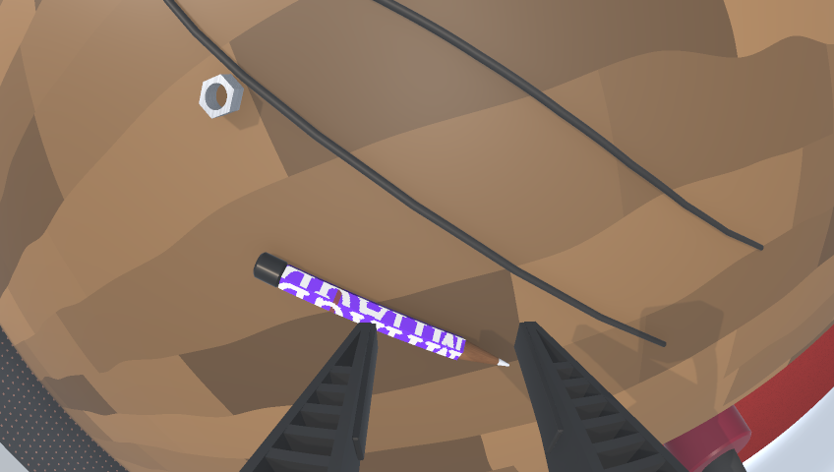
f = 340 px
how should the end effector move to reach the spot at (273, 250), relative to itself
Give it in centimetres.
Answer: 6.1 cm left / 0.5 cm up / 3.8 cm forward
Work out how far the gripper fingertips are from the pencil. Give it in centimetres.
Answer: 4.2 cm
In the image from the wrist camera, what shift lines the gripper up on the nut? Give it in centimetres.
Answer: 7.6 cm left / 6.3 cm up
